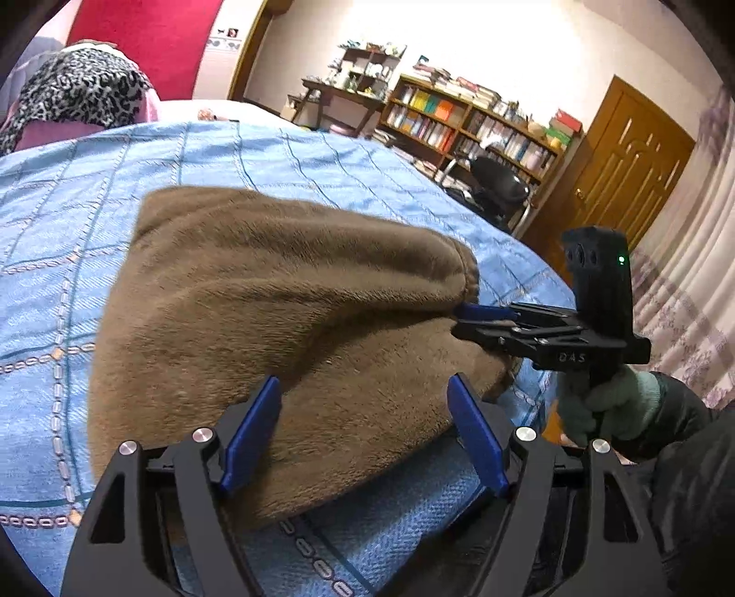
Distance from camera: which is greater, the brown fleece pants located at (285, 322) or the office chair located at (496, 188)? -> The office chair.
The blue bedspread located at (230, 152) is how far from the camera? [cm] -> 49.2 centimetres.
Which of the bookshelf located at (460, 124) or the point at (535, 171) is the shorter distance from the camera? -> The point at (535, 171).
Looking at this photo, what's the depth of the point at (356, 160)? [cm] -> 71.7 centimetres.
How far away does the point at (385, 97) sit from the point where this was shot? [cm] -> 235.5 centimetres.
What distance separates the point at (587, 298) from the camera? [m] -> 0.183 metres.
